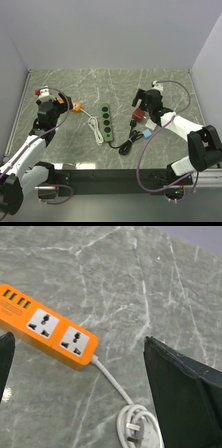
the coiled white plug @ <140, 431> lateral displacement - right 75 millimetres
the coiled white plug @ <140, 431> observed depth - 290 millimetres
